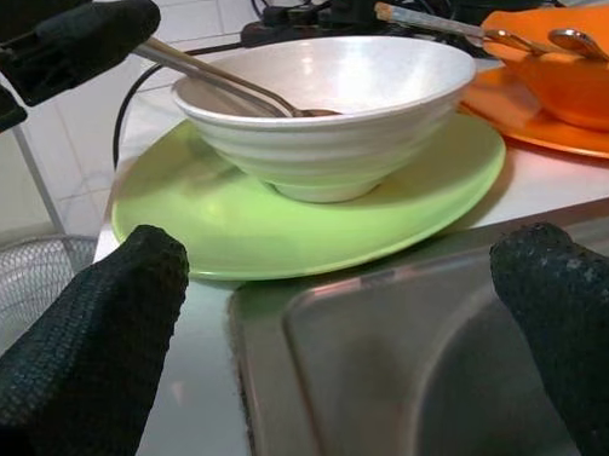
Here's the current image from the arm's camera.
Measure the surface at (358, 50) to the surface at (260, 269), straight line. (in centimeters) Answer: 17.6
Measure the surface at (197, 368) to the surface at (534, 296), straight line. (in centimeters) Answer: 12.5
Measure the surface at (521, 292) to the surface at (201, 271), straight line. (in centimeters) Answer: 13.8
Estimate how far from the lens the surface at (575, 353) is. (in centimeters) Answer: 7.6
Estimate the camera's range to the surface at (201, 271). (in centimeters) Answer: 20.1
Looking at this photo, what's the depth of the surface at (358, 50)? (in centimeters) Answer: 30.8
